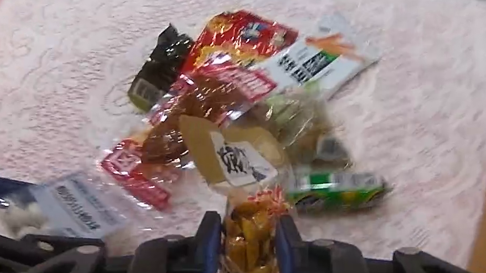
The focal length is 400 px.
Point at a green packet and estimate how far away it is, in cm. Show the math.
Location: (312, 192)
Opposite edges: (338, 171), (338, 210)
Apparent span = 210 - 171 = 39 px
Physical span ≈ 2.5 cm
Distance = focal length × physical span / apparent span = 400 × 2.5 / 39 = 25.6 cm
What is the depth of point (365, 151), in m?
0.284
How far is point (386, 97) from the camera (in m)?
0.325
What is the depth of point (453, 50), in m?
0.371
